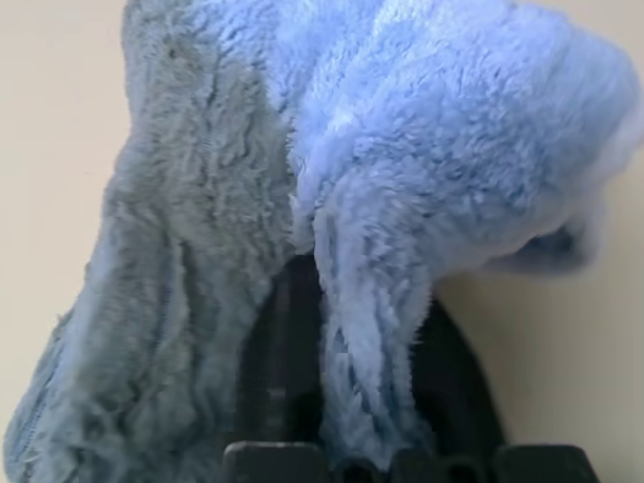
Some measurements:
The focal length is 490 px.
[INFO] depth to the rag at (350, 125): 9 cm
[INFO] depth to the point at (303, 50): 10 cm
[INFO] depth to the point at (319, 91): 10 cm
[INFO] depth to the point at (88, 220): 14 cm
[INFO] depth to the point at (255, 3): 10 cm
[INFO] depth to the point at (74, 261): 14 cm
